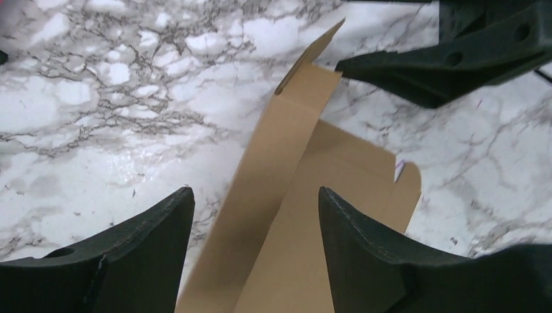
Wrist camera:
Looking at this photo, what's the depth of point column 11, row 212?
0.282 m

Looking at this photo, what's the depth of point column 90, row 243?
0.081 m

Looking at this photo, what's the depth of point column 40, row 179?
0.285 m

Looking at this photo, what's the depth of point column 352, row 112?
0.327 m

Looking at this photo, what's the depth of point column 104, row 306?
0.067 m

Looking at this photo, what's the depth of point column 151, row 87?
0.299 m

